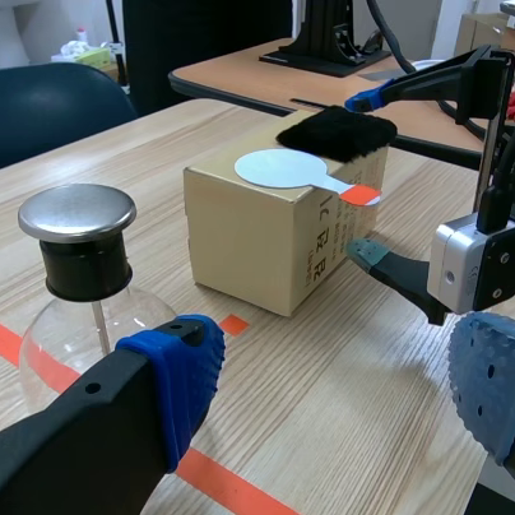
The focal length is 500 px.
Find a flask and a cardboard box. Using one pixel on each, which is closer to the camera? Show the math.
Flask: pixel (77, 222), depth: about 21.5 cm
Cardboard box: pixel (265, 245), depth: about 37.0 cm
Comparison: 21.5 < 37.0
Closer: flask
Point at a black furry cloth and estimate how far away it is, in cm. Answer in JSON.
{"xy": [339, 134], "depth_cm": 41.5}
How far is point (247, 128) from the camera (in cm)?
71.2
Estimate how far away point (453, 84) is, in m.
0.259
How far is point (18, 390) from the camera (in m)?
0.335
